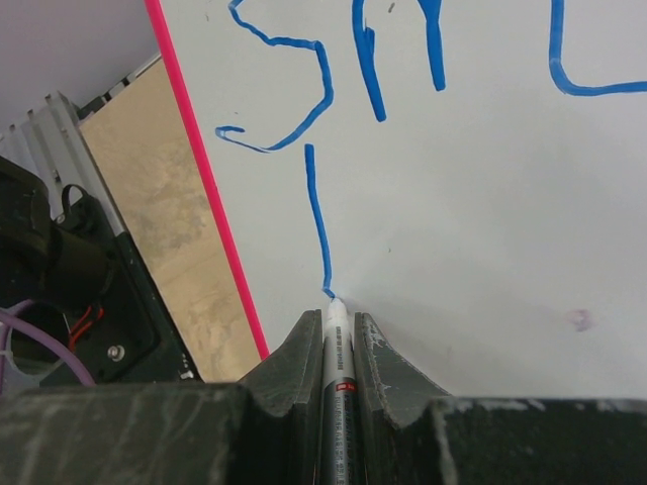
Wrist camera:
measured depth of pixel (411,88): 14.4 centimetres.
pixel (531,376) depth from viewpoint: 17.7 centimetres.
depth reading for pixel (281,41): 15.1 centimetres.
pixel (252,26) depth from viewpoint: 15.2 centimetres.
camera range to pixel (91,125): 52.8 centimetres.
